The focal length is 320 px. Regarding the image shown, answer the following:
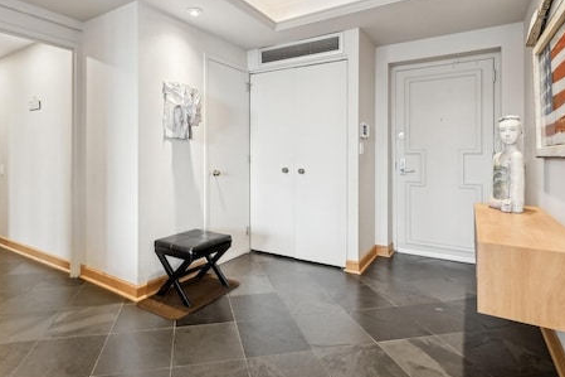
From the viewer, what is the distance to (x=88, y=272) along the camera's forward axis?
2.83 metres

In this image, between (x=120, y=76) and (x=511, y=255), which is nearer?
(x=511, y=255)

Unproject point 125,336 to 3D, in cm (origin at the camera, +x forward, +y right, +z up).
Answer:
(204, -103, -95)

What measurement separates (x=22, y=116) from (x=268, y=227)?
3188mm

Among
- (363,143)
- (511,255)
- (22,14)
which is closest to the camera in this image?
(511,255)

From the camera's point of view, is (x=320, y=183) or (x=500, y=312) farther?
(x=320, y=183)

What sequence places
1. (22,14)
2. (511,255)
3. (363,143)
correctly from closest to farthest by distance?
(511,255) → (22,14) → (363,143)

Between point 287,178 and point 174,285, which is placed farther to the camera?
point 287,178

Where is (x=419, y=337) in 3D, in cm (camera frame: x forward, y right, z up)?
(223, 85, -93)

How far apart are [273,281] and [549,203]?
2.07 m

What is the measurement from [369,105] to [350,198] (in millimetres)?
1068

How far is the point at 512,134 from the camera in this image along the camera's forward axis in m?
2.02

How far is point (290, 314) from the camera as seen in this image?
2445 mm

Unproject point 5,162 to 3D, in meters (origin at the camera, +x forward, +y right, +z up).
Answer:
(3.60, -3.50, 0.33)

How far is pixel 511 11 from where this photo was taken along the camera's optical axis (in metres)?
2.85

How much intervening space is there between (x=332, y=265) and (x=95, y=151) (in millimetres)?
2584

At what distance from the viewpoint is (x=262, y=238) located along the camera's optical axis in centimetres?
380

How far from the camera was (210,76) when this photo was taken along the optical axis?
310 cm

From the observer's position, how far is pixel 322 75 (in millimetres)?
3270

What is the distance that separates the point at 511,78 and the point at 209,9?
2909 mm

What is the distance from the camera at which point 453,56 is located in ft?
11.3

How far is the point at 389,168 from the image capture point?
3.85 m

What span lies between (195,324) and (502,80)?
139 inches
